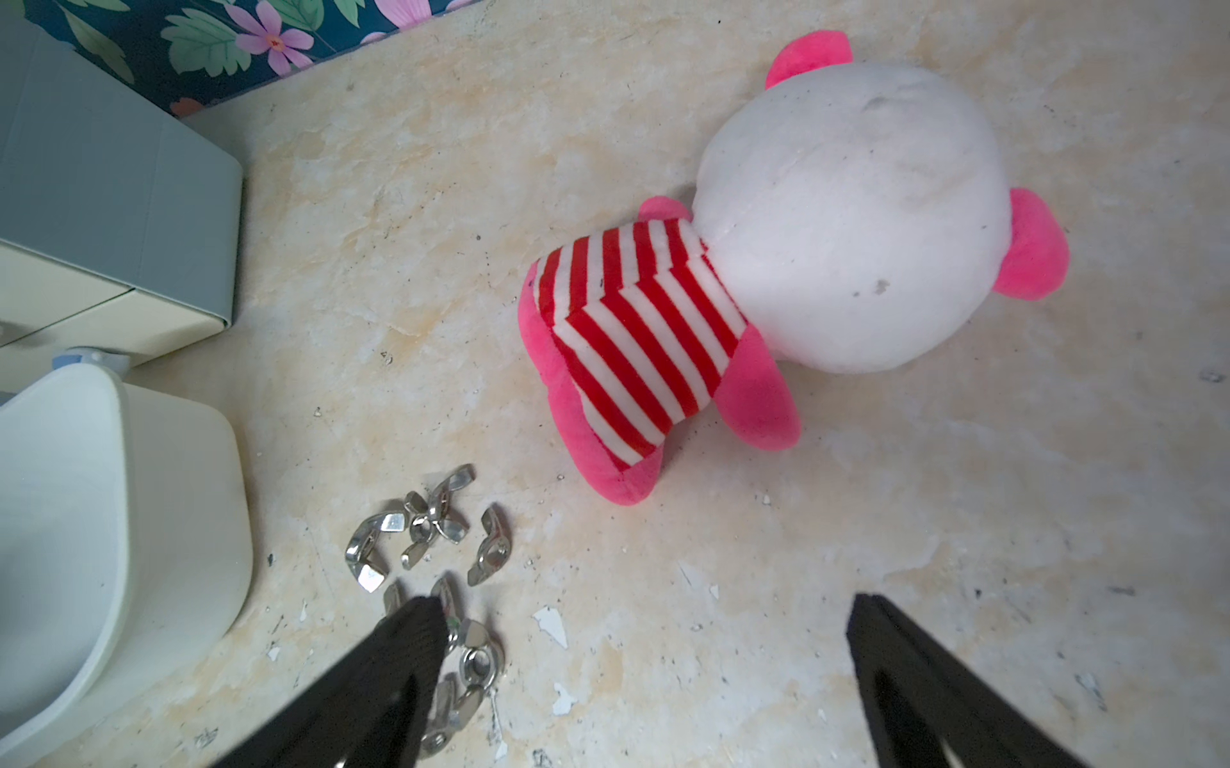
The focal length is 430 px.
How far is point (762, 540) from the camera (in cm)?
18.7
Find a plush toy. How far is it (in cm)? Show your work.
Location: (860, 228)
Opposite edges: (548, 388), (989, 127)
Size in pixels = √((989 − 548)² + (388 − 127)²) = 512 px
Actual size ≈ 16.6 cm
Depth = focal length × actual size / size in pixels = 430 × 16.6 / 512 = 13.9 cm
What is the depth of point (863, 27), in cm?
24.2
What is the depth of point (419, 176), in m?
0.295
